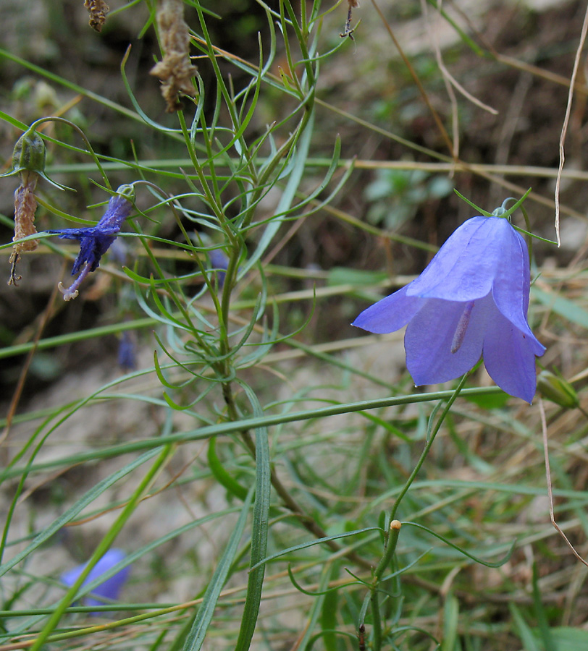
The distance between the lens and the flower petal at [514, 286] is 0.086 m.
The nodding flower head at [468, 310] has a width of 0.022 m.
